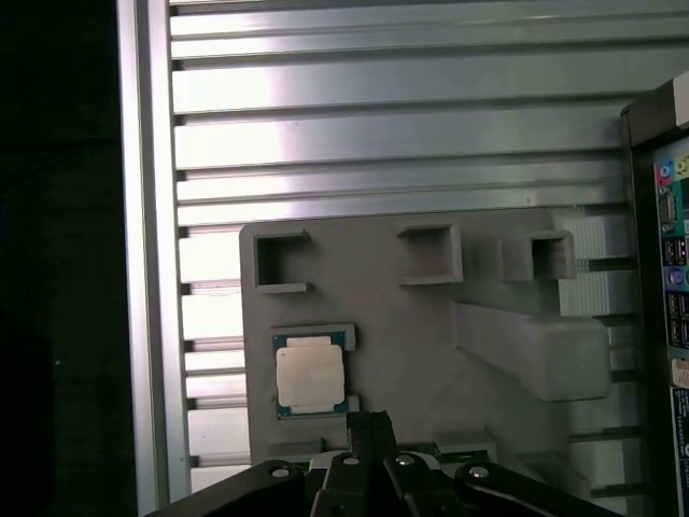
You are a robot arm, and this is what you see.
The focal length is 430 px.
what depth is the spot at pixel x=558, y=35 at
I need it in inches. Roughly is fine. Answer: 12 inches.
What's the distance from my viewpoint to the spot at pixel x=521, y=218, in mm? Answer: 298 millimetres.
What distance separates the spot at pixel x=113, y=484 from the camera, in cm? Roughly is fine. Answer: 111 centimetres.
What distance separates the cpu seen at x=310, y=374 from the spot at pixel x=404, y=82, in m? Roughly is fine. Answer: 0.21 metres.
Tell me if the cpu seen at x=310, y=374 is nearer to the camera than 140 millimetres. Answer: No.
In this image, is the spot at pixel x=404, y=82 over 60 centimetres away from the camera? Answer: No.
